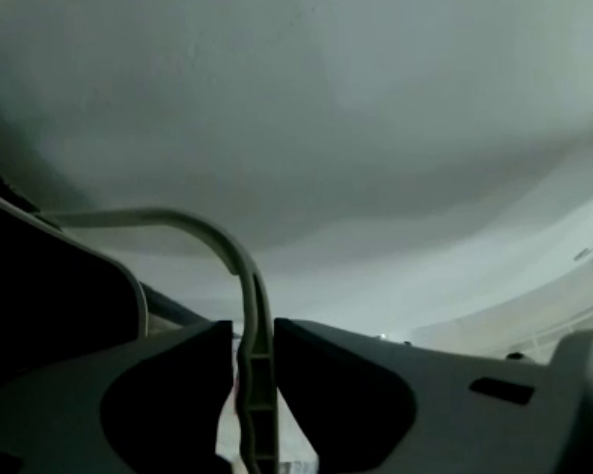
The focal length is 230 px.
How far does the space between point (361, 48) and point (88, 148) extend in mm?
178

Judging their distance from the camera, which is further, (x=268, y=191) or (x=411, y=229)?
(x=411, y=229)

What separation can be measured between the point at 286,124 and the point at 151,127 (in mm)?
80

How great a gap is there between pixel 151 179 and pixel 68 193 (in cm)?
9.2

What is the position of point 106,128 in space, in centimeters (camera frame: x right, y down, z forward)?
(-11.6, -6.7, 10.0)

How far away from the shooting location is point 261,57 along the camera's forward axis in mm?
88

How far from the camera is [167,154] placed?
0.123 meters

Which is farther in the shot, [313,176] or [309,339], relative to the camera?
[313,176]

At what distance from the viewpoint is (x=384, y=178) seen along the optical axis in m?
0.156

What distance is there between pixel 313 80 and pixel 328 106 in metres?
0.016

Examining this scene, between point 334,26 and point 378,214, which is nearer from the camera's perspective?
point 334,26

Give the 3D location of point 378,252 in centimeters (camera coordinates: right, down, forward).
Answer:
(8.9, 1.7, 24.5)

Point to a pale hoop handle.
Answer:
(228, 246)

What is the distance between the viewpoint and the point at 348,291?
32.4cm

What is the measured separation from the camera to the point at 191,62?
0.275 ft

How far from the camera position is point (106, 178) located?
5.07 inches

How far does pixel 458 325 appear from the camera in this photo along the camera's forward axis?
0.805 metres

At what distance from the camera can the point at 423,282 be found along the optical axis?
33.3 centimetres
